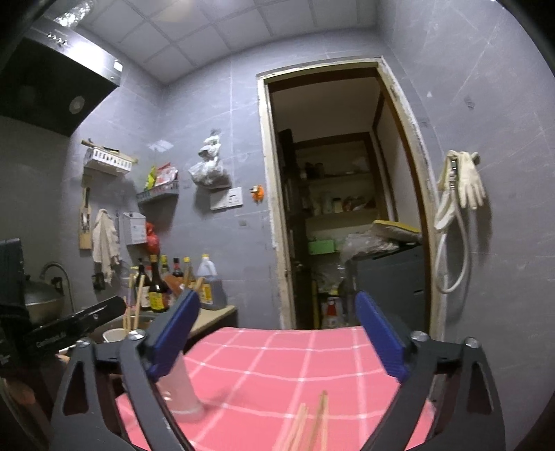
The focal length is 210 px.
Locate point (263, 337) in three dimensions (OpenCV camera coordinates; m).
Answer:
(-0.031, 0.281, 0.520)

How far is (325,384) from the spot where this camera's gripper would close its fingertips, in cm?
29.5

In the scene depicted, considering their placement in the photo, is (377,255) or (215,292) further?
(377,255)

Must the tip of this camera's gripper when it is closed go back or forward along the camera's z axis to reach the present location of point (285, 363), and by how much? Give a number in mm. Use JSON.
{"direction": "forward", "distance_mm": 254}

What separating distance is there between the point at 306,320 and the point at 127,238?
137.4 centimetres

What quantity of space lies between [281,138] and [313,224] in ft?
3.022

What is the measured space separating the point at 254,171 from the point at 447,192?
0.847m

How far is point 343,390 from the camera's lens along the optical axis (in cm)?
26.7

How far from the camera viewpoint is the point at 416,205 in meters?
1.220

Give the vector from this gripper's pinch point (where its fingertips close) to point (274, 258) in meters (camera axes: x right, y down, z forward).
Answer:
(-0.006, 0.078, 0.793)

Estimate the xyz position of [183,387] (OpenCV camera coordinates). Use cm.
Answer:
(-13.2, 22.3, 22.4)

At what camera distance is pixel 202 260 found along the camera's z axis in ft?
3.084

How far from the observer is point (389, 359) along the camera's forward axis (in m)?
0.069

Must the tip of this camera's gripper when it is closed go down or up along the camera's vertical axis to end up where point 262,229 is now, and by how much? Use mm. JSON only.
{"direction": "up", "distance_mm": 45}

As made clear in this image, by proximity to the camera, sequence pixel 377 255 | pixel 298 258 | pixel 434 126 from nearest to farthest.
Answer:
pixel 434 126
pixel 377 255
pixel 298 258

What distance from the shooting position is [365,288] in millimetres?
1129

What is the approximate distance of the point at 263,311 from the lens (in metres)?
0.920

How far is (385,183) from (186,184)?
1782 mm

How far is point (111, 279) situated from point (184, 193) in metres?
0.596

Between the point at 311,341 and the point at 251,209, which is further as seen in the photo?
the point at 251,209

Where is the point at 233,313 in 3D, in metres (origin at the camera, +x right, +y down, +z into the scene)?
(-0.201, 0.392, 0.954)

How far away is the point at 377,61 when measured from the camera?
815 mm

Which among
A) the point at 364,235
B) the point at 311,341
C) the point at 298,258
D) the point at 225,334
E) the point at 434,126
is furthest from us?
the point at 298,258

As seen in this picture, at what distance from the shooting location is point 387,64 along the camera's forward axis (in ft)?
2.572

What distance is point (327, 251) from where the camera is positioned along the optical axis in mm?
1981

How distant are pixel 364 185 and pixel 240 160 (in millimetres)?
1536

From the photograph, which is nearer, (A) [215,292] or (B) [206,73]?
(A) [215,292]
